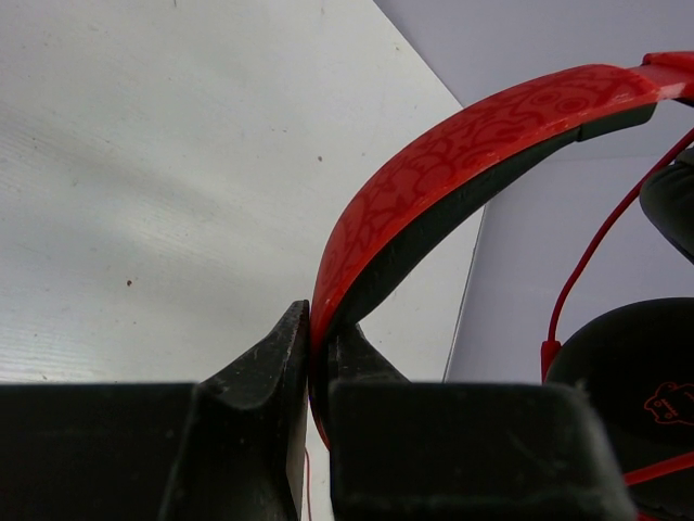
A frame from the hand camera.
**Question:** Depth comparison between pixel (568, 361) and pixel (91, 372): which is farther?
**Answer:** It would be pixel (91, 372).

**Question:** Depth comparison between pixel (609, 32) and pixel (46, 282): which is farther?
**Answer:** It would be pixel (609, 32).

**Question:** Depth comparison between pixel (350, 402) and pixel (271, 124): which is farther?
**Answer:** It would be pixel (271, 124).

**Question:** Camera distance of pixel (450, 34)?
**Answer:** 54.9 centimeters from the camera.

**Question:** Straight-line distance, pixel (46, 282) to pixel (271, 124)?
**Answer:** Around 25.3 centimeters, point to point.

